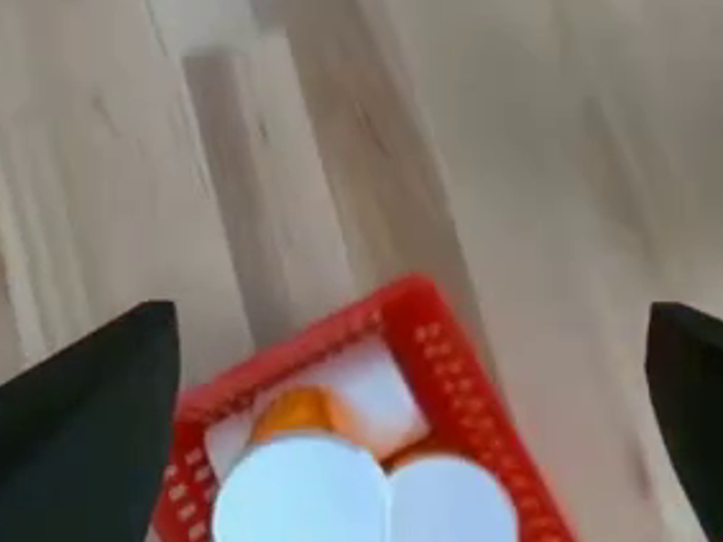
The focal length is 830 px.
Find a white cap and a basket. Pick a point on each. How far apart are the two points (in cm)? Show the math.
White cap: at (300, 512), depth ≈ 20.8 cm
Basket: at (402, 313), depth ≈ 27.7 cm
Difference in the image plane ≈ 5.0 cm
Depth difference = 27.7 − 20.8 = 6.9 cm
Straight-line distance = √(difference in the image plane² + depth difference²) = √(5.0² + 6.9²) = 8.5 cm
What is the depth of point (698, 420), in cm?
9.3
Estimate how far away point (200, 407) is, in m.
0.27
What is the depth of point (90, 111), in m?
0.34
